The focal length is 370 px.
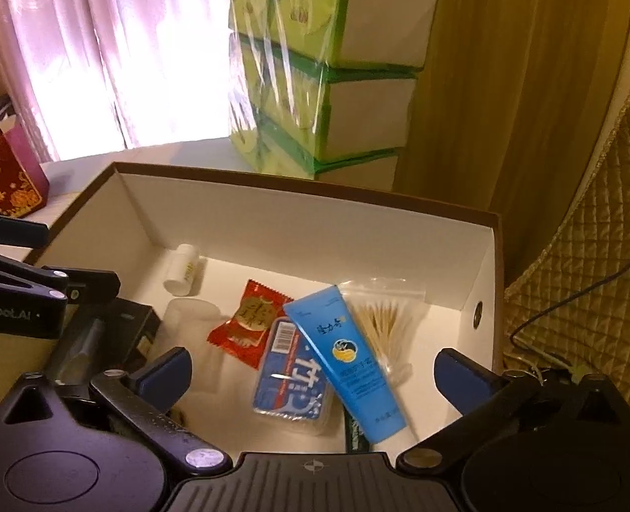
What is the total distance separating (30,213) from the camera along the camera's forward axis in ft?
1.510

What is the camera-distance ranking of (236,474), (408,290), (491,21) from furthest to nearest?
(491,21), (408,290), (236,474)

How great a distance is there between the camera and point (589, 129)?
19.83 inches

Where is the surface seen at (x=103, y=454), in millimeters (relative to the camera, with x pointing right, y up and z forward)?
(-37, -35, 51)

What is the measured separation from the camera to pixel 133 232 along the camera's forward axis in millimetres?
359

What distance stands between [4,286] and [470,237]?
265mm

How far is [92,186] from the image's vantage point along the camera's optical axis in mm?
293

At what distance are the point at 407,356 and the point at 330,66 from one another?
0.771 feet

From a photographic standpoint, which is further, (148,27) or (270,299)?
(148,27)

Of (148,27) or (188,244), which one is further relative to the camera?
(148,27)

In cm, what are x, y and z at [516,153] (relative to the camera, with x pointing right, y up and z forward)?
(34.6, 17.8, 55.6)

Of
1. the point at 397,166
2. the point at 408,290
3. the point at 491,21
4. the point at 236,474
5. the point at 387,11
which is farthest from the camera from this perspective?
the point at 491,21

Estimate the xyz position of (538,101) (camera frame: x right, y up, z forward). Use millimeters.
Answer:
(357, 248, 480)

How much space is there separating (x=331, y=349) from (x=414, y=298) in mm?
96

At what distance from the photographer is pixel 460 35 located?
0.416 metres

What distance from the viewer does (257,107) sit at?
1.296 feet

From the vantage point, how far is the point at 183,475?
54 mm

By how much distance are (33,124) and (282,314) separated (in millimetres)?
1625

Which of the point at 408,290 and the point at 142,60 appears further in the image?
the point at 142,60

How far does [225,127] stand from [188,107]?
0.548ft

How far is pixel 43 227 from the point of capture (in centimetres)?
21.1

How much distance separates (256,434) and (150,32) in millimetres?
1359

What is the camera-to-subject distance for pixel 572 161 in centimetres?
55.9
